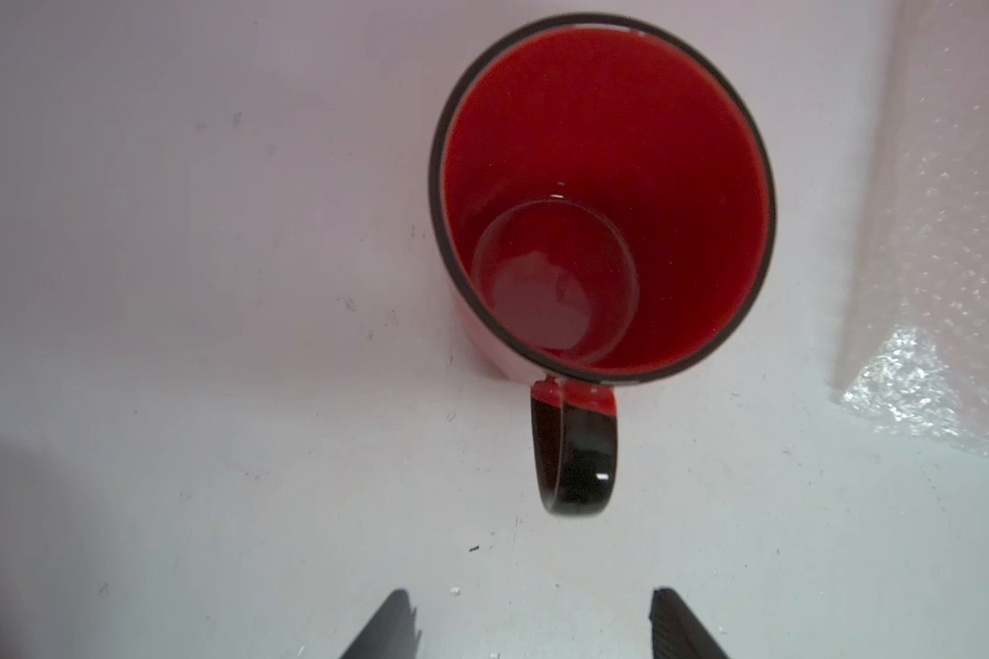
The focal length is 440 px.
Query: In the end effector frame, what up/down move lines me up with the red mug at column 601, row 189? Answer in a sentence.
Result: In the eye-in-hand camera, the up/down gap between the gripper's aim and the red mug at column 601, row 189 is 0.067 m up.
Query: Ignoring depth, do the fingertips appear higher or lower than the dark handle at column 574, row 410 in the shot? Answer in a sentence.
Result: In the shot, the fingertips appear lower than the dark handle at column 574, row 410.
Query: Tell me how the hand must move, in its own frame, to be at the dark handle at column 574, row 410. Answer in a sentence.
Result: My fingers reach the dark handle at column 574, row 410 once I move 0.011 m right, 0.028 m up and 0.033 m forward.
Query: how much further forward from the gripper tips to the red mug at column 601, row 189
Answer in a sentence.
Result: In the pointing direction, the distance still to close between the jaws and the red mug at column 601, row 189 is 0.125 m.
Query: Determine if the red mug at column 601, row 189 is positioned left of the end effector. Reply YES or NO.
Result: NO.
